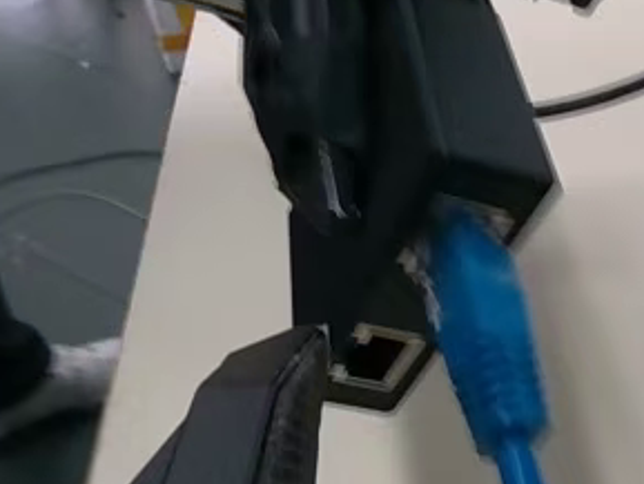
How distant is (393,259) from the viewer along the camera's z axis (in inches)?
4.85

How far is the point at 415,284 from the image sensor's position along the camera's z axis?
0.126 m

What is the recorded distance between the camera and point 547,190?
0.117m

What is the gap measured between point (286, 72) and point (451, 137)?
3.3 centimetres

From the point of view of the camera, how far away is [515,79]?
132 mm

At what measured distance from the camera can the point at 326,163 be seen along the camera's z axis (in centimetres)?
13.1

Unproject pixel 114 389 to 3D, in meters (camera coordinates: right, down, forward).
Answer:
(-0.063, 0.046, 0.279)

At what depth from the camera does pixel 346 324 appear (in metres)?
0.133

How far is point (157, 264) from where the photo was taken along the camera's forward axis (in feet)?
1.021

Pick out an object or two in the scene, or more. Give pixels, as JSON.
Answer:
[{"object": "cable", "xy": [498, 384]}]

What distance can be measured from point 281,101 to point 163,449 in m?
0.075

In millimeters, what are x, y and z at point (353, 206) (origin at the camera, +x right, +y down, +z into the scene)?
(5, -5, 130)

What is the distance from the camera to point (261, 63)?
0.478 feet
